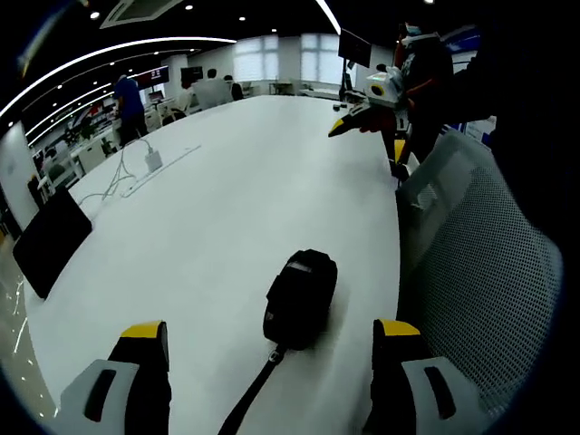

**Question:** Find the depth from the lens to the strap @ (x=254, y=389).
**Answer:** About 135mm.

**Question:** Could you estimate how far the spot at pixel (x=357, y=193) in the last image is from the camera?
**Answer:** About 356mm.

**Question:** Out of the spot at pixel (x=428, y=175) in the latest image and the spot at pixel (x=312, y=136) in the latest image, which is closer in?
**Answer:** The spot at pixel (x=428, y=175) in the latest image.

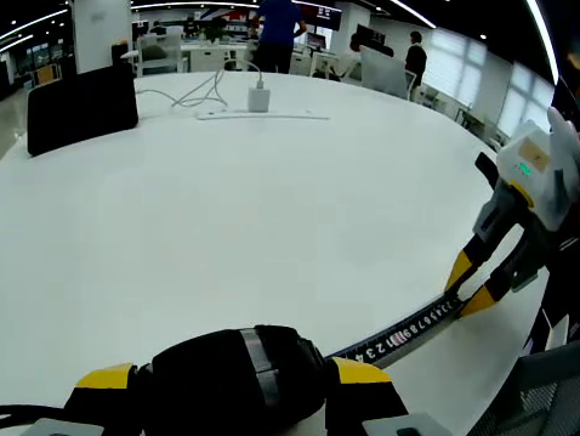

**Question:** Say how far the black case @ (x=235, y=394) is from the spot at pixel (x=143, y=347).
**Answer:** About 113mm.

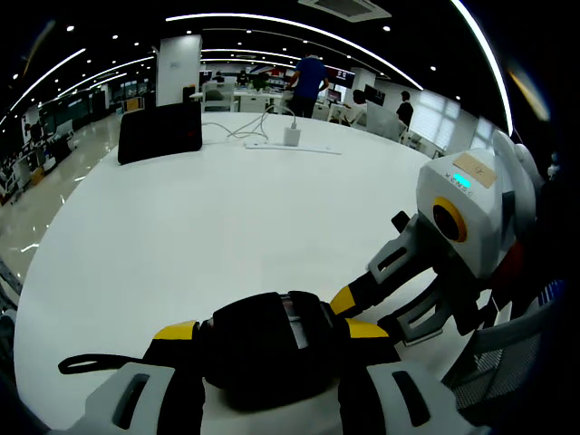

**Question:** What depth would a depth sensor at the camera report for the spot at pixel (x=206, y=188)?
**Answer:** About 302mm.

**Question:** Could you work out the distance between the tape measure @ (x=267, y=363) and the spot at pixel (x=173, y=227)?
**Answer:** About 215mm.

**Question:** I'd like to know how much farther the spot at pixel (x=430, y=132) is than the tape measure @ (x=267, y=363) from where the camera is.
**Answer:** About 3611mm.

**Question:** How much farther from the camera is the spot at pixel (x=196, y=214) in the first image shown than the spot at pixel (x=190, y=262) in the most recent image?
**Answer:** 117mm.

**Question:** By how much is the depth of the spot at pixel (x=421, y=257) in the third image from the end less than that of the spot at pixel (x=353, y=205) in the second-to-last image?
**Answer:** 81mm.

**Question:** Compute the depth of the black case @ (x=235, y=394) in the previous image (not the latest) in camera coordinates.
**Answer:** About 65mm.

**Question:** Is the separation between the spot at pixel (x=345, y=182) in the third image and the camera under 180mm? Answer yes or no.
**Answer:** No.

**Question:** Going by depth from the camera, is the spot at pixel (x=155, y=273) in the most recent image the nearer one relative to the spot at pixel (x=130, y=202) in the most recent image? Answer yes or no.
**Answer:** Yes.

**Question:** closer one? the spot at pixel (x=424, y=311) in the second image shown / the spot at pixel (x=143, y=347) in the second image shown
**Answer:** The spot at pixel (x=143, y=347) in the second image shown.

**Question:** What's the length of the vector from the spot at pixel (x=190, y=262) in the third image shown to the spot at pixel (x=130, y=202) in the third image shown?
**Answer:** About 178mm.

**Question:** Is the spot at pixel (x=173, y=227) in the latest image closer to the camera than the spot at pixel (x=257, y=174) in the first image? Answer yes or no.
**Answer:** Yes.

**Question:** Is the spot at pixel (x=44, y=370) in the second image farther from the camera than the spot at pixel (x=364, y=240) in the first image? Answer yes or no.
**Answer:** No.

